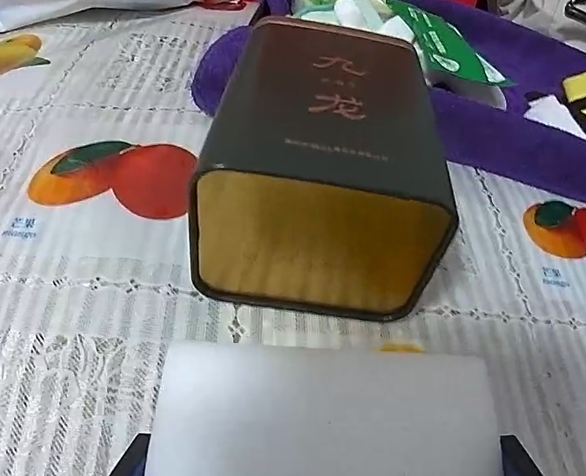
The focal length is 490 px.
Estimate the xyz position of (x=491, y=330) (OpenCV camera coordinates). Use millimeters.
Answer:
(81, 36, 183)

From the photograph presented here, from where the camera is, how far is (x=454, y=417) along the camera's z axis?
0.092 metres

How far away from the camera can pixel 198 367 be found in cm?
10.1

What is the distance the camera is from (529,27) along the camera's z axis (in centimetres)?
40.1

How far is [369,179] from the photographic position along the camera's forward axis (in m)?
0.136

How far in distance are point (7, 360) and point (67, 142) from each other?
12.5cm

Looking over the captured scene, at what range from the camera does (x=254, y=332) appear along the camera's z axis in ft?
0.554

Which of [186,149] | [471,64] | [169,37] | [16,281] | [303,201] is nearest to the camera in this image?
[303,201]

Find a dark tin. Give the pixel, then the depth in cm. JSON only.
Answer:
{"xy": [328, 184], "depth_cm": 13.4}

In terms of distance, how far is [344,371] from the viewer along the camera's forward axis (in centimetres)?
9.9

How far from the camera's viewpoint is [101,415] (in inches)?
5.44

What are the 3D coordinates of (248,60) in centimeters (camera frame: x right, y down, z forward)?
(-1.8, -6.9, 17.9)

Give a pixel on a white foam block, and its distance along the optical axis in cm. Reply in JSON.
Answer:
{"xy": [328, 459], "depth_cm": 8.6}

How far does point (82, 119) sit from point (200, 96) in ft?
0.217

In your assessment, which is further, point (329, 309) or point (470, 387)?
point (329, 309)

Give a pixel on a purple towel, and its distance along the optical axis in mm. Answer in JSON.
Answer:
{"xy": [498, 136], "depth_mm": 245}

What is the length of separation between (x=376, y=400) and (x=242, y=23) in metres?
0.335

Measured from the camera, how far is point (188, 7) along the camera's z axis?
1.208ft

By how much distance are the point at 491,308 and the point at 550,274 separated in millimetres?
49

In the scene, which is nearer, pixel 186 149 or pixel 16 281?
pixel 16 281
